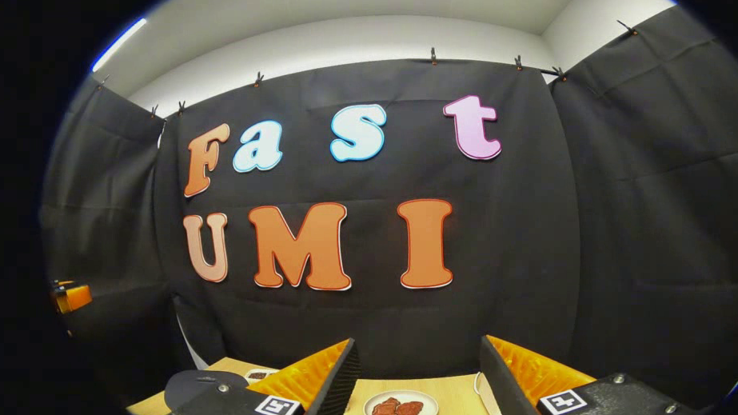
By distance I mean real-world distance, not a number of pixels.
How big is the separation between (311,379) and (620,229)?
85.0 cm

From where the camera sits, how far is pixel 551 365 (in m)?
0.071

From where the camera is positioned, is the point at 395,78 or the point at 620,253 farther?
the point at 395,78

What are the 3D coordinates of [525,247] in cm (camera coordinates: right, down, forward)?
(48.6, 13.7, 68.2)

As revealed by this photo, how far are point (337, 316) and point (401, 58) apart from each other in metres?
1.097

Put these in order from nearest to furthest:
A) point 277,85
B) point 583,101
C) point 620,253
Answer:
point 620,253 < point 583,101 < point 277,85

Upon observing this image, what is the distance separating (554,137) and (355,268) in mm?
859

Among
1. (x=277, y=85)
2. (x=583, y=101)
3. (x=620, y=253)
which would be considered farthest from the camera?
(x=277, y=85)

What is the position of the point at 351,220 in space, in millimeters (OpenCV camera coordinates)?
(-53, 43, 767)

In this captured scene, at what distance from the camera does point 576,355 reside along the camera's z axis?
1.689 feet

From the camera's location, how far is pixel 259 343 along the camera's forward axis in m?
0.792

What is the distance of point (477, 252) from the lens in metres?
0.709

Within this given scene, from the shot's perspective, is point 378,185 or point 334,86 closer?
point 378,185

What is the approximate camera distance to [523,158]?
722 millimetres

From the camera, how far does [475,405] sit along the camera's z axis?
1.434 ft

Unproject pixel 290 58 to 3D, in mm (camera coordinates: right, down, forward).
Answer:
(-394, -769, 949)

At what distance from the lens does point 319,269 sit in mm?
766

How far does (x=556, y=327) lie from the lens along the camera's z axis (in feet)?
2.023

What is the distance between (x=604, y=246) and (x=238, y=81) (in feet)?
5.385

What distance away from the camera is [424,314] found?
706 millimetres

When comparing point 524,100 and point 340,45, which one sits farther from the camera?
point 340,45

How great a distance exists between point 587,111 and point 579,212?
439 millimetres

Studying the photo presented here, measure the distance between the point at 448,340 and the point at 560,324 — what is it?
1.376 ft
